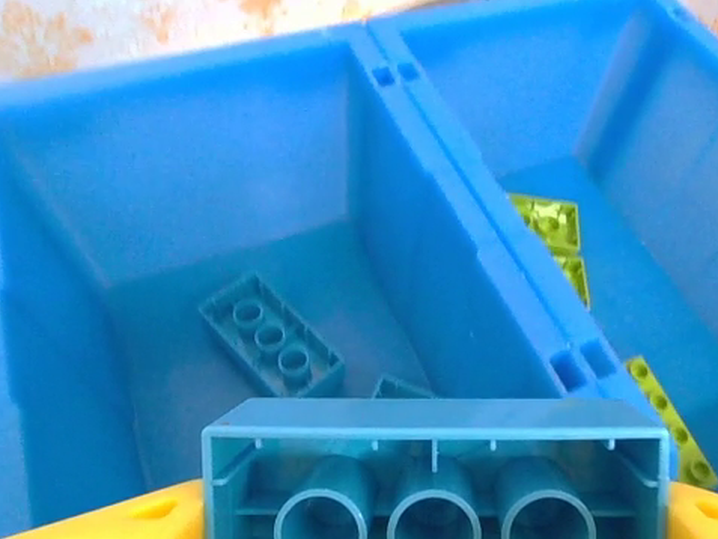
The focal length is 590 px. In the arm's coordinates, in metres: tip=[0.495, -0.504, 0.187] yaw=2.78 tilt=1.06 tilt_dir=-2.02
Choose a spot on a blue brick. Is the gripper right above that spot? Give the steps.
Blue brick: at (434, 449)
Where the gripper would land: (433, 509)
Gap right in the image ≈ -0.002 m
Gap up in the image ≈ 0.005 m
Image right, in the arm's axes = (cos(yaw), sin(yaw)) = (cos(2.78), sin(2.78)) = (-0.935, 0.354)
Image up, in the arm's axes = (-sin(yaw), cos(yaw)) = (-0.354, -0.935)
Move = gap right · image right + gap up · image up = -0.002 · (-0.935, 0.354) + 0.005 · (-0.354, -0.935) = (0.000, -0.005) m
Target = tip + move = (0.495, -0.504) + (0.000, -0.005) = (0.495, -0.509) m
Length of the move = √(0.000² + (-0.005)²) = 0.005 m
Lined up (within 0.02 m)? 0.005 < 0.02, so yes
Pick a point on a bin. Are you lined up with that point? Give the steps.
Bin: at (706, 154)
Where the gripper would land: (433, 509)
Gap right in the image ≈ 0.146 m
Gap up in the image ≈ 0.189 m
Image right, in the arm's axes = (cos(yaw), sin(yaw)) = (cos(2.78), sin(2.78)) = (-0.935, 0.354)
Image up, in the arm's axes = (-sin(yaw), cos(yaw)) = (-0.354, -0.935)
Move = gap right · image right + gap up · image up = 0.146 · (-0.935, 0.354) + 0.189 · (-0.354, -0.935) = (-0.203, -0.125) m
Target = tip + move = (0.495, -0.504) + (-0.203, -0.125) = (0.292, -0.629) m
Length of the move = √((-0.203)² + (-0.125)²) = 0.238 m
Lined up (within 0.02 m)? 0.238 ≥ 0.02, so no
